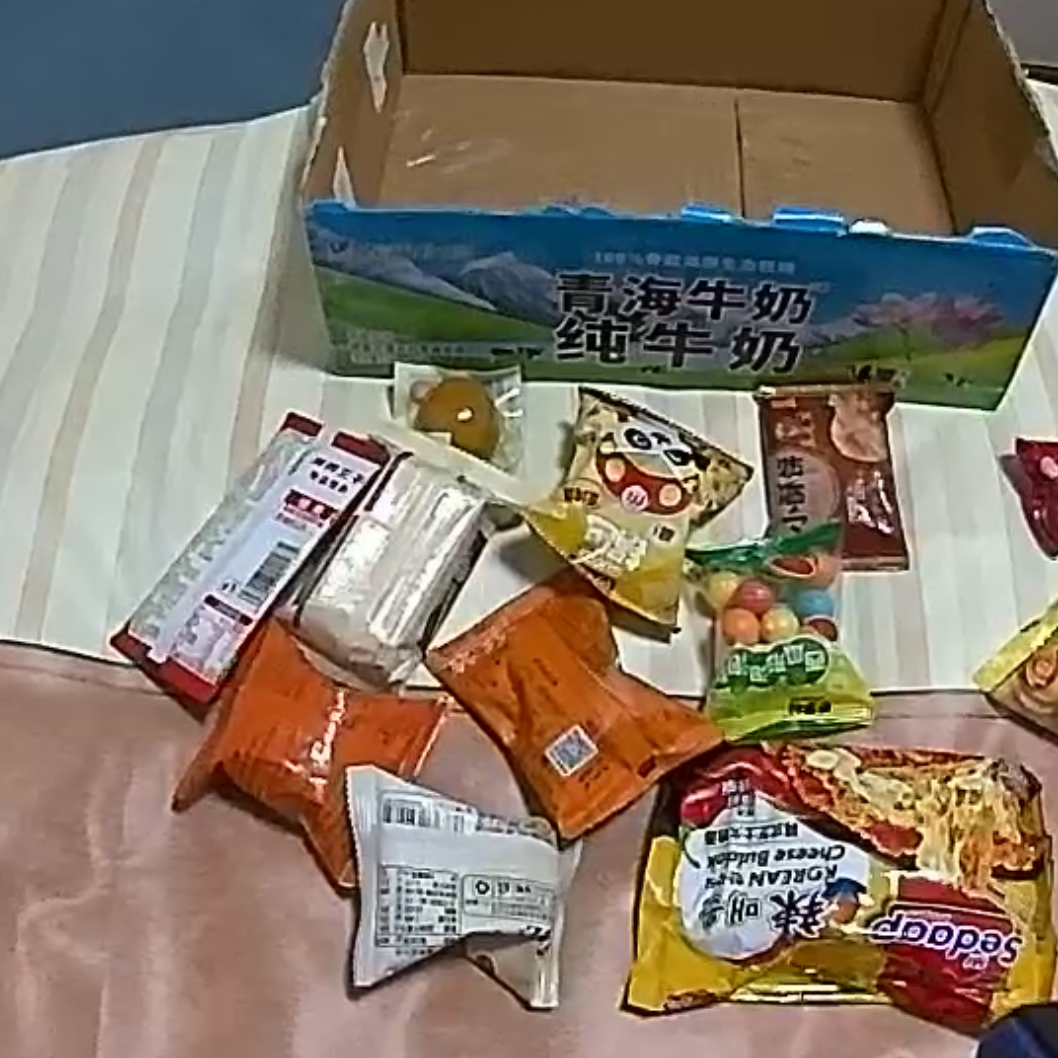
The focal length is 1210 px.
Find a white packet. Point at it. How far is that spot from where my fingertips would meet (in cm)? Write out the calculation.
Where the fingertips would meet: pixel (465, 974), depth ≈ 13.1 cm
White packet: pixel (449, 895), depth ≈ 42.1 cm
Forward = object depth - fingertip depth = 42.1 - 13.1 = 29.0 cm
Right of the fingertips ≈ -0.6 cm
Down from the fingertips ≈ 4.8 cm
Total distance = sqrt(forward^2 + right^2 + down^2) = sqrt(29.0^2 + (-0.6)^2 + 4.8^2) = 29.4 cm
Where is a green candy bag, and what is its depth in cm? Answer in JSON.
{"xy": [776, 640], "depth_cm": 47.4}
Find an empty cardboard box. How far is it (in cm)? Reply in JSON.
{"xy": [689, 253], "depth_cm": 45.6}
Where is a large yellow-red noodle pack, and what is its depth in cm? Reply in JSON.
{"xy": [847, 910], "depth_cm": 40.8}
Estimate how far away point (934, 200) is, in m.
0.579
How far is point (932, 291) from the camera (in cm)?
45.9
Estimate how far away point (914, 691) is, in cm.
47.1
